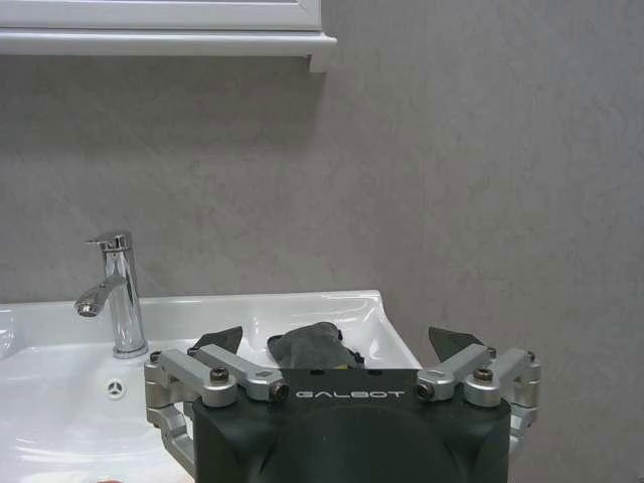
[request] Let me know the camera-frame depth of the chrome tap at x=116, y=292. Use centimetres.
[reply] roughly 53.8 centimetres
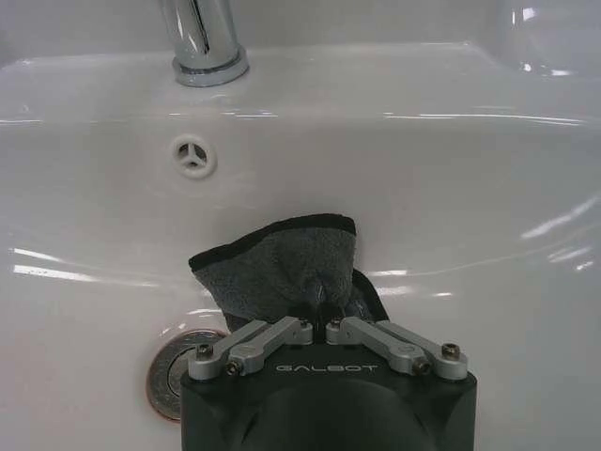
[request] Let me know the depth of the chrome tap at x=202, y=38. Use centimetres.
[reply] roughly 23.1 centimetres
